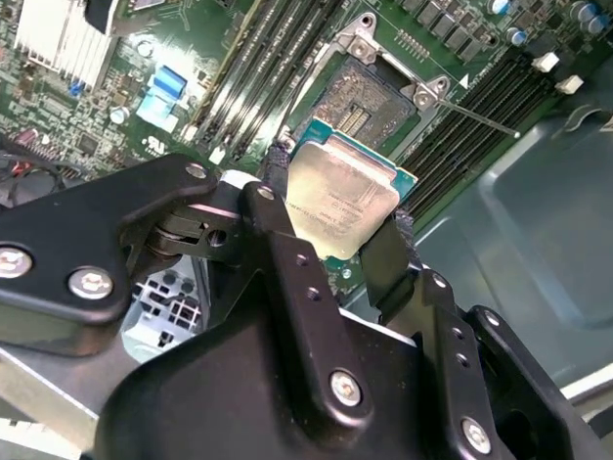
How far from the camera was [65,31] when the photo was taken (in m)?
0.204

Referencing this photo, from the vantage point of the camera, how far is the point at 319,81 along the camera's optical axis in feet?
0.728

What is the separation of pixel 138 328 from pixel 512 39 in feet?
0.863

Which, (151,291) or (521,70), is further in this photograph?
(151,291)

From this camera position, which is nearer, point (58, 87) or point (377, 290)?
point (377, 290)

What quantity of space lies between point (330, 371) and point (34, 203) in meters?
0.060

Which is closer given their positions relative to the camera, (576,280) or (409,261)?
(409,261)

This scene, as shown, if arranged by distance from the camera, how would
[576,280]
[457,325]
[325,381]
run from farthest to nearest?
[576,280], [457,325], [325,381]

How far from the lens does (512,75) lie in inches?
8.43

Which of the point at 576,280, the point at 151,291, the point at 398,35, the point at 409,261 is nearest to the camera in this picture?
the point at 409,261

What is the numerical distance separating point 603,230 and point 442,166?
0.100 meters

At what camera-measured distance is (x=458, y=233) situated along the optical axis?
0.814 ft

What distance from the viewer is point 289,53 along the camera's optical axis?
21.3 cm

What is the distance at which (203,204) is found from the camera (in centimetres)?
10.1

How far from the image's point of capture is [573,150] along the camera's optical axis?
0.679ft

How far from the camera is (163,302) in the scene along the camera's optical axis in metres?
0.316

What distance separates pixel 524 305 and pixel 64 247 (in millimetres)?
188

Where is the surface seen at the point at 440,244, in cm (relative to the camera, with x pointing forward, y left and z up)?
(25.8, -8.9, -0.9)

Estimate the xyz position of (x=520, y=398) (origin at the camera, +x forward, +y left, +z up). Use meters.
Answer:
(0.094, -0.052, -0.041)

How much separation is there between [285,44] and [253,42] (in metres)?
0.018

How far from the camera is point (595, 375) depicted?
5.30 inches

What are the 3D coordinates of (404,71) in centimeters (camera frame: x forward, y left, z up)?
(21.2, -5.4, 8.7)

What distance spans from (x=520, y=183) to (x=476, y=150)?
34mm
